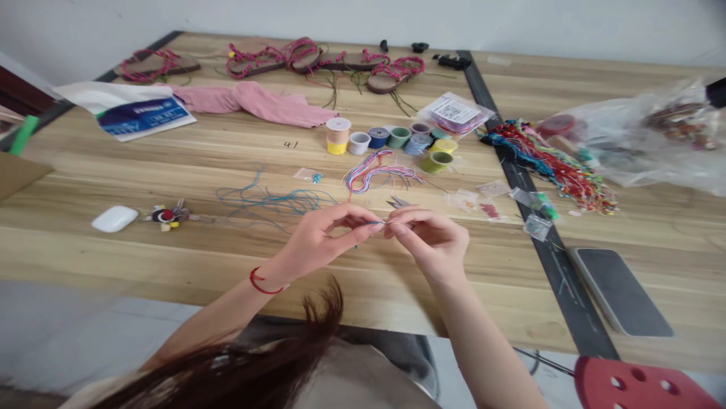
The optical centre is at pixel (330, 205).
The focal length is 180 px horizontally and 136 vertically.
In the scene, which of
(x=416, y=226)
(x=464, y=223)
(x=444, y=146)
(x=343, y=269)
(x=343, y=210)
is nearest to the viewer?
(x=343, y=210)

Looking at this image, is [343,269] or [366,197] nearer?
[343,269]

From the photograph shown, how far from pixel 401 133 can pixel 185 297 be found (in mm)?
591

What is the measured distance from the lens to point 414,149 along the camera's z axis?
40.0cm

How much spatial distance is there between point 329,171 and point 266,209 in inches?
6.65

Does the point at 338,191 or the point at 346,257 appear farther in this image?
the point at 338,191

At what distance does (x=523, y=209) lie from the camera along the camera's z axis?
13.83 inches

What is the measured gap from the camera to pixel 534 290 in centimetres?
28.0

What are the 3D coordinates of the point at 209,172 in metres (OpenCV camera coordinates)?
(-0.265, -0.095, 0.386)

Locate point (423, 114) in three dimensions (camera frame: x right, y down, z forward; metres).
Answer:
(0.180, -0.233, 0.342)

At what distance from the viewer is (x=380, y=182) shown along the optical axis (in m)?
0.373

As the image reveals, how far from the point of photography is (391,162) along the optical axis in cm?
40.2

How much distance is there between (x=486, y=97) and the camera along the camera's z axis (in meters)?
0.534

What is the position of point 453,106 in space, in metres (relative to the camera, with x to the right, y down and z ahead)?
(0.232, -0.246, 0.333)

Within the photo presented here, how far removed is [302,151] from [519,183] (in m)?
0.487

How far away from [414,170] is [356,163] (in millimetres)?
130

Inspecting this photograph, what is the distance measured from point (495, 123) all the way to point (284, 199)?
612 mm

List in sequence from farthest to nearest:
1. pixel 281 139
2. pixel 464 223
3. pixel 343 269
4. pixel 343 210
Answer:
pixel 281 139, pixel 464 223, pixel 343 269, pixel 343 210

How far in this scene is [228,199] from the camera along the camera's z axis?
0.355 metres

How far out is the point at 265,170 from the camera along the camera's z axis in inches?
15.26

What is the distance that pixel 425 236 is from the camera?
8.33 inches

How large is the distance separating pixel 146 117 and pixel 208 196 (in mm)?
293

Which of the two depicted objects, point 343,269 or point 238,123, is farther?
point 238,123
